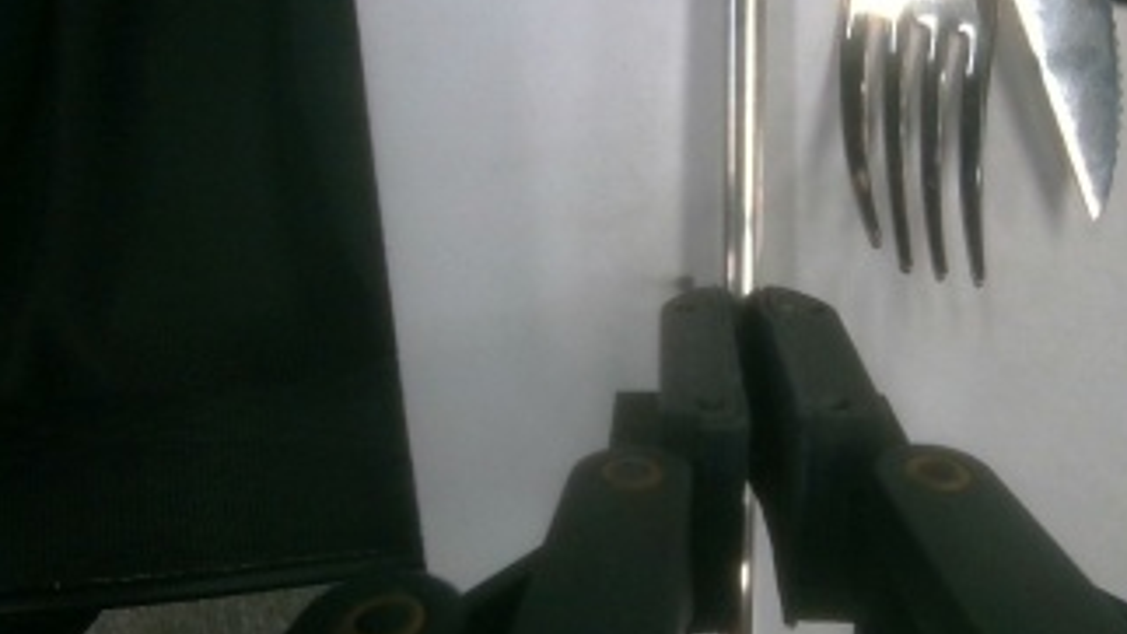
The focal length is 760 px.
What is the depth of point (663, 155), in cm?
11.9
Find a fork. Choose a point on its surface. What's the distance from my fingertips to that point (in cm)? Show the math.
Where the fingertips would meet: pixel (734, 343), depth ~ 11.2 cm
Fork: pixel (918, 5), depth ~ 11.6 cm
Forward = object depth - fingertip depth = 11.6 - 11.2 = 0.4 cm
Right of the fingertips ~ 2.9 cm
Down from the fingertips ~ -5.1 cm
Total distance = sqrt(forward**2 + right**2 + down**2) = sqrt(0.4**2 + 2.9**2 + (-5.1)**2) = 5.9 cm
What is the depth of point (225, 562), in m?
0.255
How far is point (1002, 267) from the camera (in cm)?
12.4
